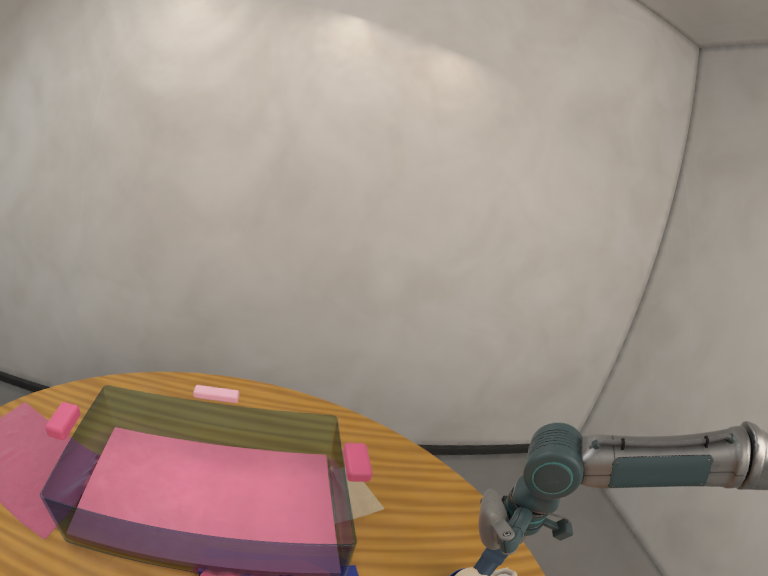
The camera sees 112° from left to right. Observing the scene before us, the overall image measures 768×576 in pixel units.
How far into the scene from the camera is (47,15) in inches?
36.53

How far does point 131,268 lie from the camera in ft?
4.622

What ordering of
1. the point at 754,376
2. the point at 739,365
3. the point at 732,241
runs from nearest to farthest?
the point at 754,376, the point at 739,365, the point at 732,241

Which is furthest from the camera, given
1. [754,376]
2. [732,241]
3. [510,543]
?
[732,241]

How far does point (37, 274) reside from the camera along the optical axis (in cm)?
132.8

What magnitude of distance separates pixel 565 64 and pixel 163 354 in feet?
7.174

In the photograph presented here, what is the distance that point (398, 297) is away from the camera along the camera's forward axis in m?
1.632

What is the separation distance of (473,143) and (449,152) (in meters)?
0.107

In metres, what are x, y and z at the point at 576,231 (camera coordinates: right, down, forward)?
(0.889, -0.261, 1.644)

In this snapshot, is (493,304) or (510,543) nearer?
(510,543)

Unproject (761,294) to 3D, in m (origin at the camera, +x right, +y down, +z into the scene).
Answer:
(1.598, 0.028, 1.106)

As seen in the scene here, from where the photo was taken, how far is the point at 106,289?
1.419 metres

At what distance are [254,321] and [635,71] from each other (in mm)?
2107

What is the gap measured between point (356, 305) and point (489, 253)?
0.604 metres

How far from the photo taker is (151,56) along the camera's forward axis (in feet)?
3.691

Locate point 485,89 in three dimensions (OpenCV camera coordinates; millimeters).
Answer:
(399, -780, 1366)

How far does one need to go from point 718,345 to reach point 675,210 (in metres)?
0.754

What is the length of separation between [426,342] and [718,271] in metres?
1.456

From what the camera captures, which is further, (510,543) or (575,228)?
(575,228)

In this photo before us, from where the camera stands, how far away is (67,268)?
1.351 meters

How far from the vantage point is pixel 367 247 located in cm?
153.5

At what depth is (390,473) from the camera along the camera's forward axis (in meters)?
0.870

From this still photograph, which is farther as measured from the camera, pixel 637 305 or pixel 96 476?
pixel 637 305
